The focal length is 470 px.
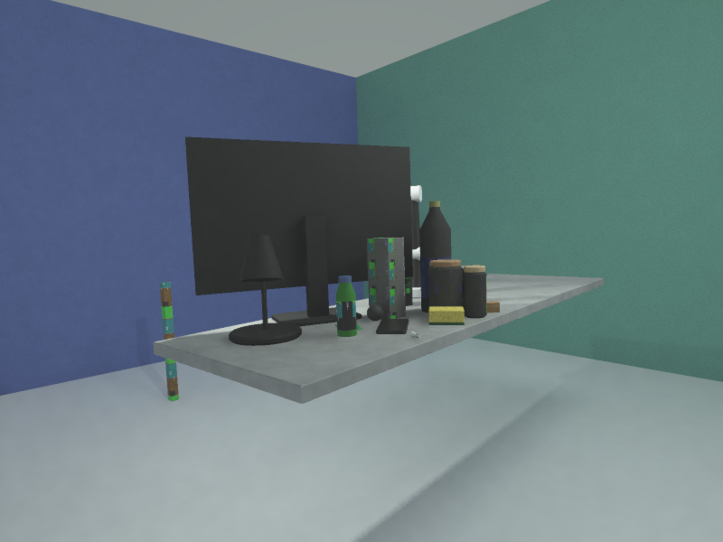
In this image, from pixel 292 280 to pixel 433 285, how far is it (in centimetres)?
37.4

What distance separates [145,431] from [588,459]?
2.035 metres

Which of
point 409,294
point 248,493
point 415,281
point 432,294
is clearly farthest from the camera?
point 248,493

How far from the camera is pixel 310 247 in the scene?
48.86 inches

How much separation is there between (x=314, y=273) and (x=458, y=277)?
0.377m

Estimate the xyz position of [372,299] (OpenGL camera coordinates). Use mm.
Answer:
(30, -77, -1260)

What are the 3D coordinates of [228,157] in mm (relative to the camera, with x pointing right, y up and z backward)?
(-331, 282, -1165)

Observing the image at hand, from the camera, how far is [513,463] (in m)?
1.878

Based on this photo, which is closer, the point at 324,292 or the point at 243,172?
the point at 243,172

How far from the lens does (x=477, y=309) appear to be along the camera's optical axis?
1.203 meters

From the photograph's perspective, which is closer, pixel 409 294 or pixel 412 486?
pixel 409 294

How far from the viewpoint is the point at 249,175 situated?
1.189 metres

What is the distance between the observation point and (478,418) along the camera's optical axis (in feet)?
7.639

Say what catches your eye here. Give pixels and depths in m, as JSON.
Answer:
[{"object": "bottle", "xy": [346, 308], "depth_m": 1.048}, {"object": "box", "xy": [387, 275], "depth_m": 1.218}, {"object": "phone", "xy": [392, 326], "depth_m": 1.110}, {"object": "jar", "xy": [446, 283], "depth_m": 1.200}]

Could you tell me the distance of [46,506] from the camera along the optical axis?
1696mm

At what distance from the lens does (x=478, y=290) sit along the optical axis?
119.9 cm

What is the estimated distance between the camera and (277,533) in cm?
149.7

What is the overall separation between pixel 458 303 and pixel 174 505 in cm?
127.3
